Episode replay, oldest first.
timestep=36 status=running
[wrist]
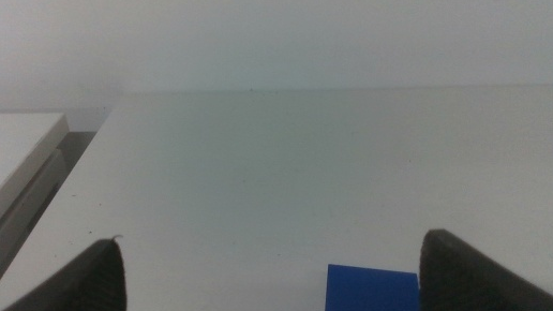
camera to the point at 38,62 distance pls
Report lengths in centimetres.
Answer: 60.3
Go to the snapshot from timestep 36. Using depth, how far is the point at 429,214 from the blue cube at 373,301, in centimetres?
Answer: 16.1
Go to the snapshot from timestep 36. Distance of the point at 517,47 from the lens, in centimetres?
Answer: 59.7
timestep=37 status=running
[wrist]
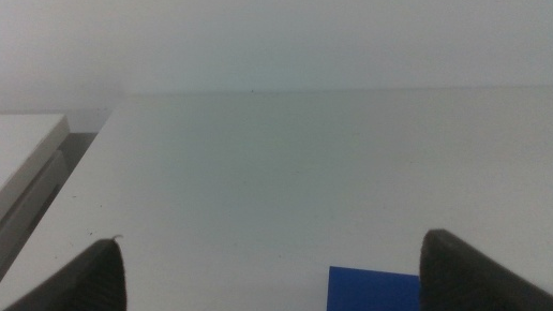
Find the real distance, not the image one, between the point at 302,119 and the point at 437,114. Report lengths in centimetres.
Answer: 15.4
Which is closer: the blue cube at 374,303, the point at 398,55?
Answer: blue cube at 374,303
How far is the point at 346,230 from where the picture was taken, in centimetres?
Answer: 39.6
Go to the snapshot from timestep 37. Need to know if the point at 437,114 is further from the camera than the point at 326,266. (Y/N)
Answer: Y
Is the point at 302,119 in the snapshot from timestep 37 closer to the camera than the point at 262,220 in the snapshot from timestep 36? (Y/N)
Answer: N
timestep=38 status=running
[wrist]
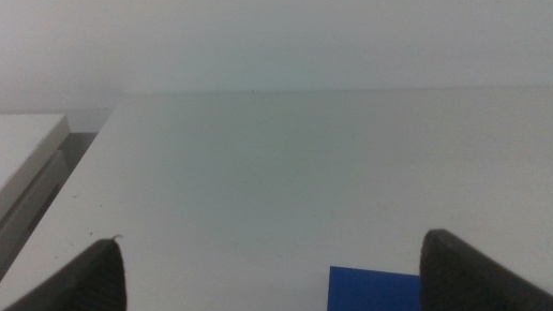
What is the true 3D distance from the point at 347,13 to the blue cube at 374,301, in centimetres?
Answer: 39.1
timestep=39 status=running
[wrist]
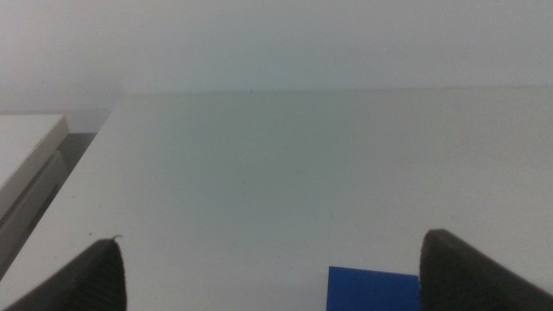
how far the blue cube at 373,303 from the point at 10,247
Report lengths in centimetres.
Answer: 35.4
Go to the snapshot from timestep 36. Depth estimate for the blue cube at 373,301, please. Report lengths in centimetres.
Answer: 27.0
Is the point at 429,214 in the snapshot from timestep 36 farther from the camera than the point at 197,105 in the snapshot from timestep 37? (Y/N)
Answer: N
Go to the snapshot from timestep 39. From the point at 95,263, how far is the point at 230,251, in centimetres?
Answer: 27.9
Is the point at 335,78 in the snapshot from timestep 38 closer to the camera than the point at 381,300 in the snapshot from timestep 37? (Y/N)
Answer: N
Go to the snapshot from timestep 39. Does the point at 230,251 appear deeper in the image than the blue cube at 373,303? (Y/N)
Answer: Y
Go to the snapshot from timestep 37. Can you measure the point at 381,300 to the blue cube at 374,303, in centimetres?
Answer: 0.5
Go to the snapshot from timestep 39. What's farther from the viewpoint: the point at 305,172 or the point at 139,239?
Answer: point at 305,172
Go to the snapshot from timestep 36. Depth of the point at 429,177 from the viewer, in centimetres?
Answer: 45.7
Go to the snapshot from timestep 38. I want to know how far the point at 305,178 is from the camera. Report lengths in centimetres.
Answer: 45.7
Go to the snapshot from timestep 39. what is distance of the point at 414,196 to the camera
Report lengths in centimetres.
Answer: 43.2
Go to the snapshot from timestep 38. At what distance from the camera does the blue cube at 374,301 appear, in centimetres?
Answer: 26.9
